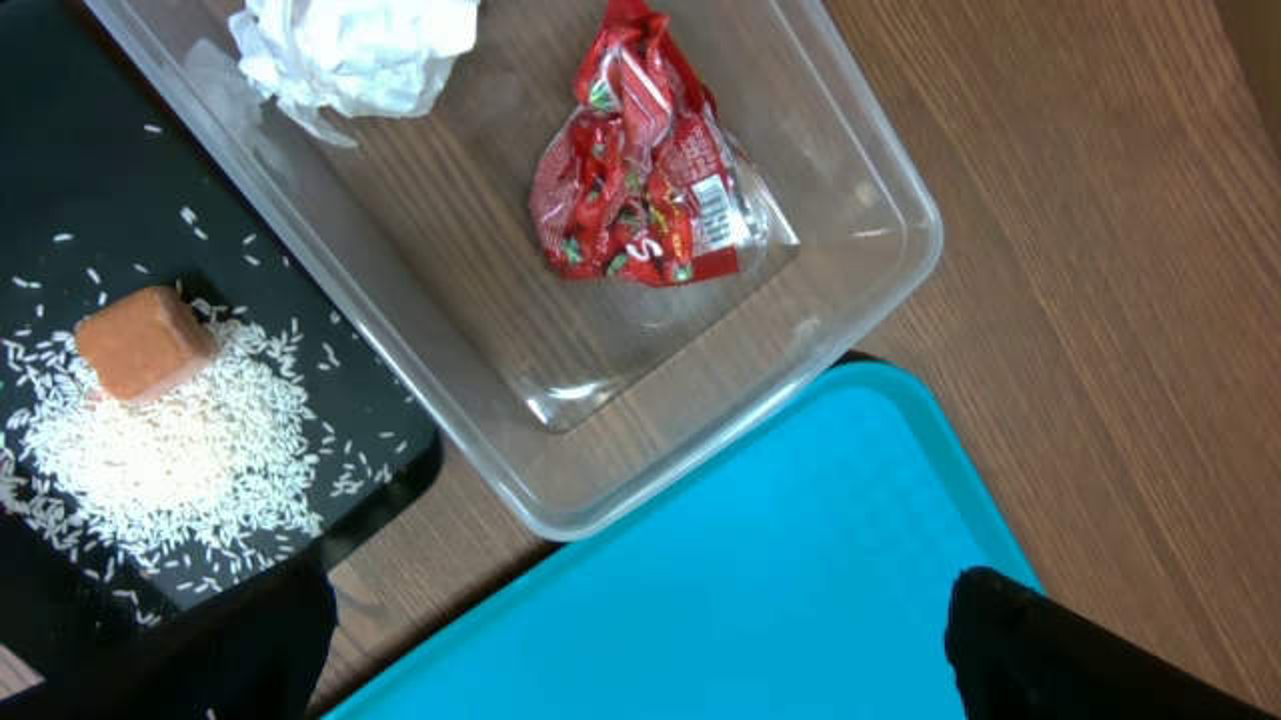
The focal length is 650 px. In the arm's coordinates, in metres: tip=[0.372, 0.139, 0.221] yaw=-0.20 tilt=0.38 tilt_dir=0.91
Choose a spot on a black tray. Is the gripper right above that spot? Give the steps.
Black tray: at (105, 179)
Where the gripper would land: (558, 377)
Gap right in the image ≈ -0.191 m
Gap up in the image ≈ 0.087 m
Image right, in the arm's axes = (cos(yaw), sin(yaw)) = (cos(-0.20), sin(-0.20)) = (0.980, -0.199)
Image up, in the arm's axes = (-sin(yaw), cos(yaw)) = (0.199, 0.980)
Move = gap right · image right + gap up · image up = -0.191 · (0.980, -0.199) + 0.087 · (0.199, 0.980) = (-0.170, 0.123) m
New position = tip + move = (0.372, 0.139) + (-0.170, 0.123) = (0.202, 0.262) m
Distance to move = √((-0.170)² + 0.123²) = 0.210 m
Lined up (within 0.02 m)? 0.210 ≥ 0.02, so no
